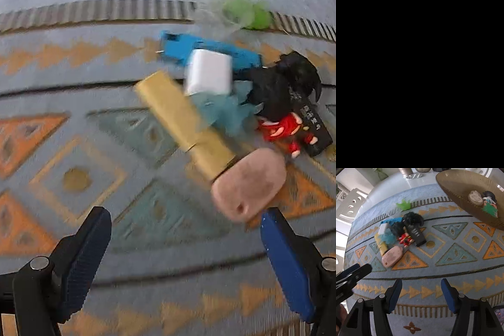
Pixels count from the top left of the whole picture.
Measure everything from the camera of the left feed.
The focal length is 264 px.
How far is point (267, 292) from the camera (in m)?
0.156
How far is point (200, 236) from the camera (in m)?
0.160
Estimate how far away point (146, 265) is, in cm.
14.7
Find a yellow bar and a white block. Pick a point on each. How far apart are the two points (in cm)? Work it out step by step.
Yellow bar: at (186, 122), depth ≈ 16.7 cm
White block: at (208, 72), depth ≈ 16.7 cm
Offset across the image ≈ 3.6 cm
Depth offset = 16.7 - 16.7 = 0.0 cm
Distance = sqrt(offset across the image^2 + depth offset^2) = sqrt(3.6^2 + 0.0^2) = 3.6 cm
